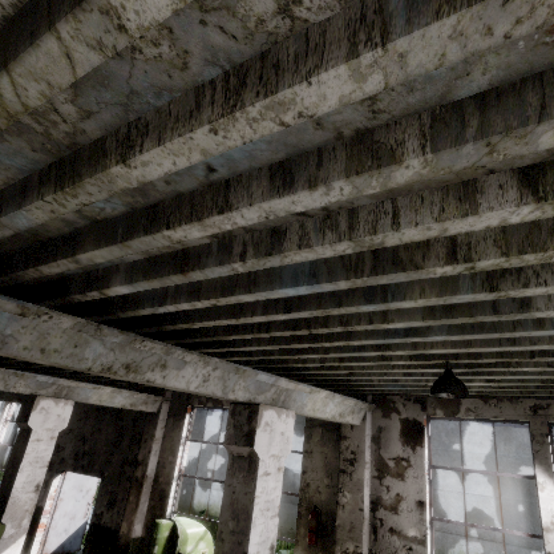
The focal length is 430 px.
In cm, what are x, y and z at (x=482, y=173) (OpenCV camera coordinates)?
(95, -48, 185)

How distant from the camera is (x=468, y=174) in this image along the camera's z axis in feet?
6.13

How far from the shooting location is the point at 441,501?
52.7 ft

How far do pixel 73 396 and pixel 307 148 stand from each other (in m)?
10.1

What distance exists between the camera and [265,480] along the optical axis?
19.0ft

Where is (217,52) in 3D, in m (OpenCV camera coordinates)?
(-0.20, -0.78, 1.43)

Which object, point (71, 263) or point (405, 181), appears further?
point (71, 263)

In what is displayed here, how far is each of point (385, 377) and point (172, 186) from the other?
502cm

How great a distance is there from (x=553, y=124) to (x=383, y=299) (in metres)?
2.02

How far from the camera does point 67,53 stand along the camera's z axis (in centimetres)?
132

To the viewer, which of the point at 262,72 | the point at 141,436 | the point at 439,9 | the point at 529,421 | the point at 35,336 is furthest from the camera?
the point at 141,436

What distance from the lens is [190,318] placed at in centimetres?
450

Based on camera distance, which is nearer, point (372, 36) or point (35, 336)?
point (372, 36)

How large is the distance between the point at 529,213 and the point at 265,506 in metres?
5.21

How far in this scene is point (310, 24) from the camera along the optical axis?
1.27 metres

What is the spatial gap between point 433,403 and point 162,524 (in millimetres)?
5467

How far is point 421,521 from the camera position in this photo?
7.28 meters

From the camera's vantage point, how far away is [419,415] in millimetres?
7852

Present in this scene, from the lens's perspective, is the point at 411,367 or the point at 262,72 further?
the point at 411,367

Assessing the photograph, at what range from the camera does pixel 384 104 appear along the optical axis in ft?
5.05

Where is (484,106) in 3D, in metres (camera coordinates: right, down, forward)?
(0.74, -0.61, 1.41)

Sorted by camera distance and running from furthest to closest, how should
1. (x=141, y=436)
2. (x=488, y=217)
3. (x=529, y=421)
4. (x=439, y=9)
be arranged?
1. (x=141, y=436)
2. (x=529, y=421)
3. (x=488, y=217)
4. (x=439, y=9)

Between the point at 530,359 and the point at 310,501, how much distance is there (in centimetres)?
585
